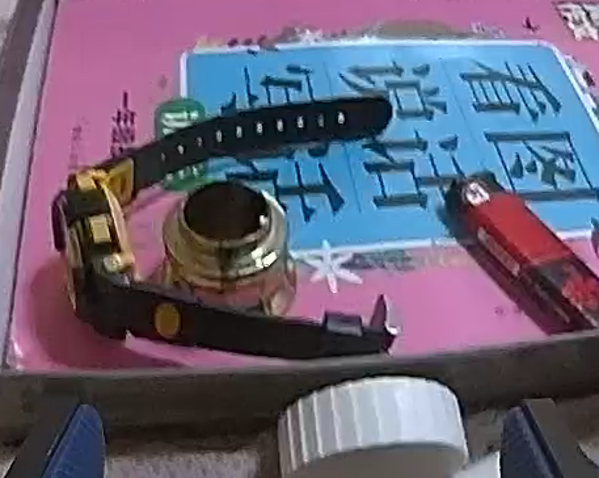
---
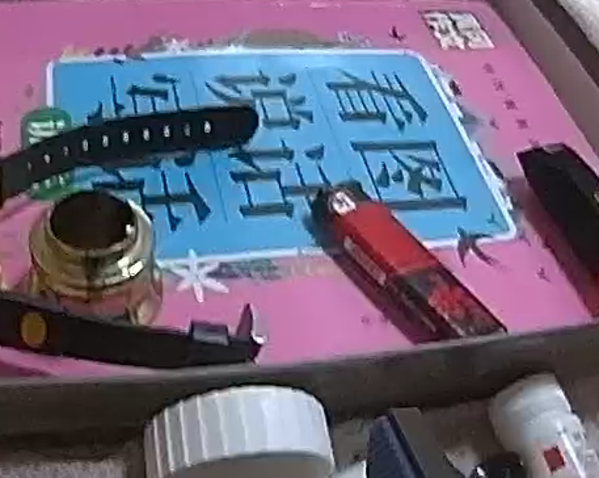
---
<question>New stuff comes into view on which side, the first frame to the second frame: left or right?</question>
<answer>right</answer>
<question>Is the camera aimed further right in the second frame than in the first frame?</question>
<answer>yes</answer>
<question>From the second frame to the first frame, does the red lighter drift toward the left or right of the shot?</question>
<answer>right</answer>
